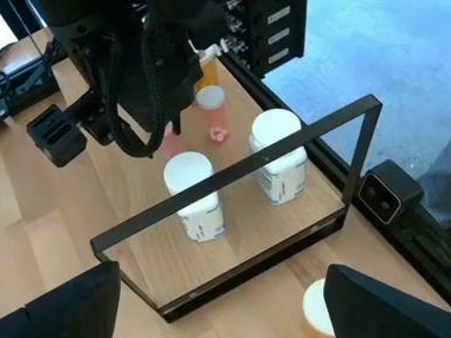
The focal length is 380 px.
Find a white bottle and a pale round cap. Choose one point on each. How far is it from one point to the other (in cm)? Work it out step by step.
White bottle: at (282, 175), depth ≈ 32.4 cm
Pale round cap: at (313, 305), depth ≈ 29.9 cm
Difference across the image ≈ 10.6 cm
Depth difference = 32.4 - 29.9 = 2.5 cm
Straight-line distance = √(difference across the image² + depth difference²) = √(10.6² + 2.5²) = 10.9 cm
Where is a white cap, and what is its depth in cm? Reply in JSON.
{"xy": [211, 96], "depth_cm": 37.0}
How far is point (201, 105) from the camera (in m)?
0.371
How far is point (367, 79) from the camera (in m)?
1.503
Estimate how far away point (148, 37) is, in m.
0.251
